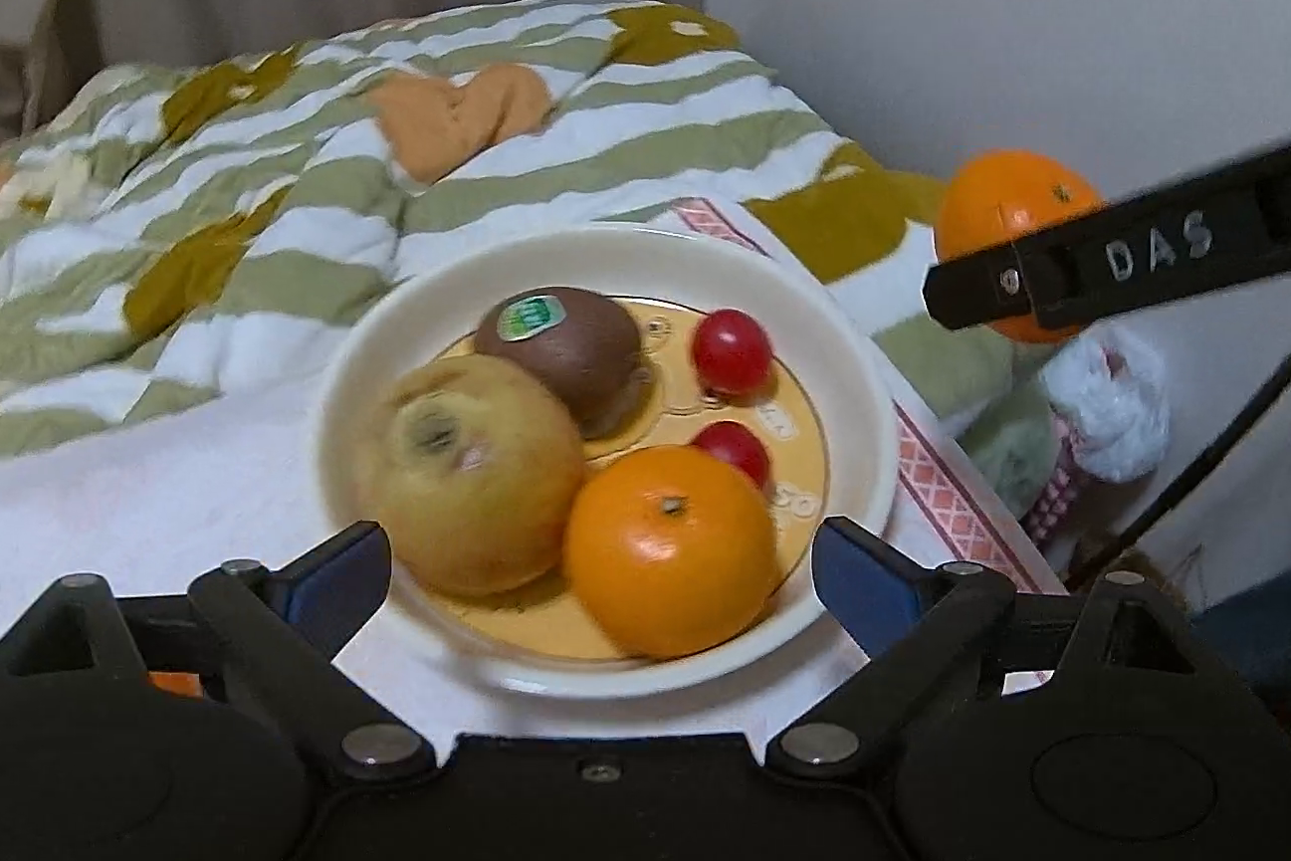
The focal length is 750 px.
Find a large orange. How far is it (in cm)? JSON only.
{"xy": [670, 549], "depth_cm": 18.3}
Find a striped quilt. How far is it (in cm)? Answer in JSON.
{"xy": [194, 236], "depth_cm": 67.8}
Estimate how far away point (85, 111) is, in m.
0.92
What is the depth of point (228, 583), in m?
0.10
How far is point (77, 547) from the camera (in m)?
0.24
